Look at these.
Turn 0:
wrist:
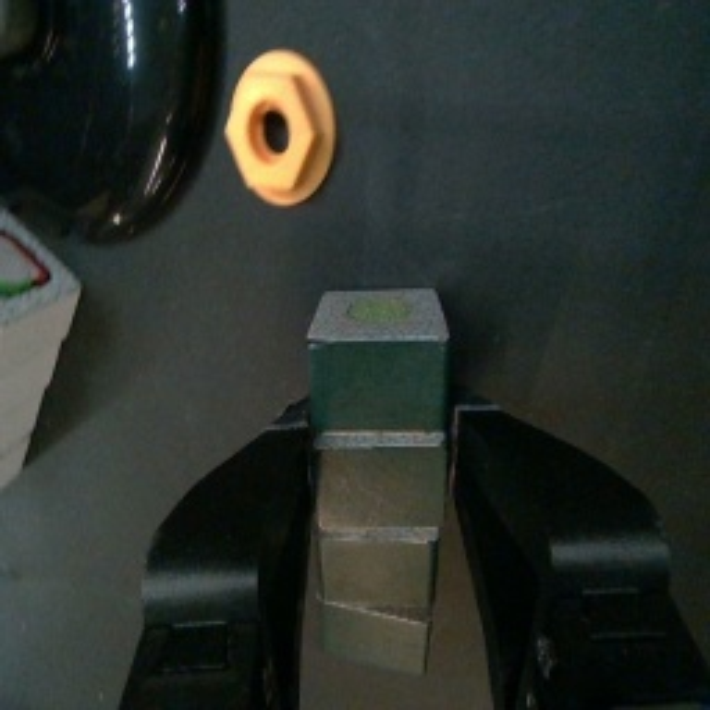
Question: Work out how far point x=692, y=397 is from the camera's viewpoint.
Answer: 13.1cm

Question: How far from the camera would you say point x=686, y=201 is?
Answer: 11.7cm

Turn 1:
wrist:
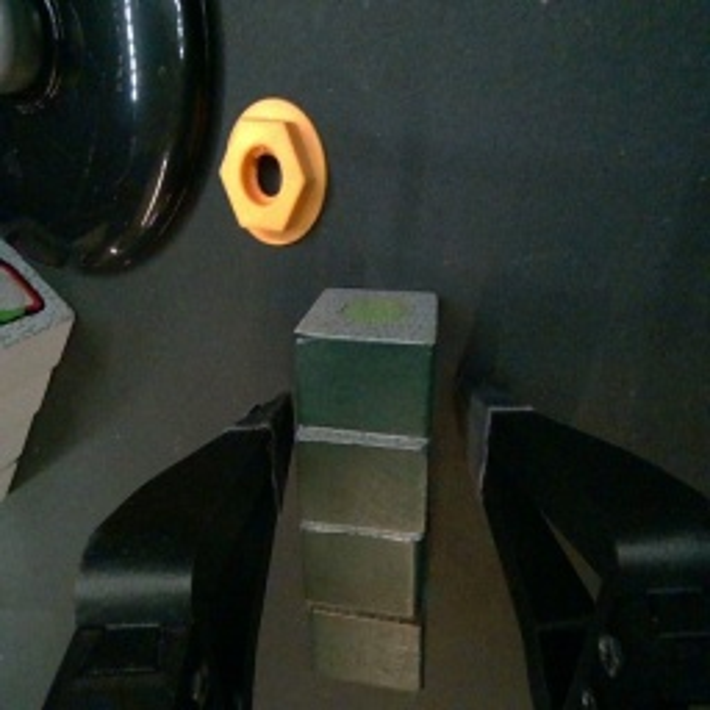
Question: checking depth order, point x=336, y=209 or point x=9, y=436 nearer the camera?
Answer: point x=336, y=209

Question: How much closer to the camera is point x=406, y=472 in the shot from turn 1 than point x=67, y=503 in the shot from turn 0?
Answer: 9.4cm

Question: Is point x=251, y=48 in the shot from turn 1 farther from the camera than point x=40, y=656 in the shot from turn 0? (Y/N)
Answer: N

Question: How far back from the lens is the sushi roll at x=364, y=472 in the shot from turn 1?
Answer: 11.3cm

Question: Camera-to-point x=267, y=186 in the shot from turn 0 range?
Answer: 13.1cm

